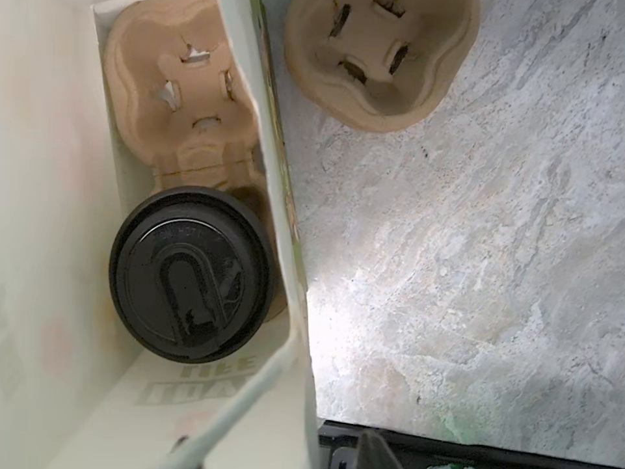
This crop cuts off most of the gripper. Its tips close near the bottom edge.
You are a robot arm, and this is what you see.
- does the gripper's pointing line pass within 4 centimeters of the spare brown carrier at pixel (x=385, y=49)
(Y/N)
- N
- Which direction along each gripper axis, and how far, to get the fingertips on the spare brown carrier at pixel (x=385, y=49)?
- right by 7.7 centimeters, up by 4.5 centimeters, forward by 26.0 centimeters
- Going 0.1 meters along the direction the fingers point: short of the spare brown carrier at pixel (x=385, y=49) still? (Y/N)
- Y
